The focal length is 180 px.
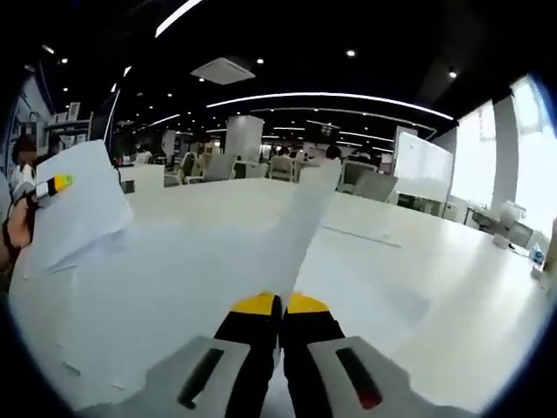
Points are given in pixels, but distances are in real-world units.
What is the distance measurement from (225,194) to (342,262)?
1.437 feet

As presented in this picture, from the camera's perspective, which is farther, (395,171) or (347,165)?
(347,165)

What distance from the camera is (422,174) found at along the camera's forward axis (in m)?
1.420

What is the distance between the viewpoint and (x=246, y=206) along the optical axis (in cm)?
46.6

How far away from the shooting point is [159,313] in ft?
0.376

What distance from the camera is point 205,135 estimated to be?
4.766 meters

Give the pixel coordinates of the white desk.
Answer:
(452, 287)

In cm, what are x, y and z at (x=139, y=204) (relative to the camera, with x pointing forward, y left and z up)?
(37.9, 36.6, 1.8)

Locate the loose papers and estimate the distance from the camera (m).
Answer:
(149, 305), 0.119 m

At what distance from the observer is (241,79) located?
9.586 feet

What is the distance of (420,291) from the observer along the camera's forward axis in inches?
6.72

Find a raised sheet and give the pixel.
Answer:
[300, 235]

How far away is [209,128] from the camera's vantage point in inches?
187.28

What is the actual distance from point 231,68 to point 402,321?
3596 millimetres

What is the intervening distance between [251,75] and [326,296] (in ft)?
12.254

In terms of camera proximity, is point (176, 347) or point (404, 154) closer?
point (176, 347)

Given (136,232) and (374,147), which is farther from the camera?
(374,147)

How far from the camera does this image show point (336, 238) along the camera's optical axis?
32.9 centimetres

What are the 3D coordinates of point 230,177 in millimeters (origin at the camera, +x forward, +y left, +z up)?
(2291, 632, 440)

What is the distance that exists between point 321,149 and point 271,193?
8.593 ft
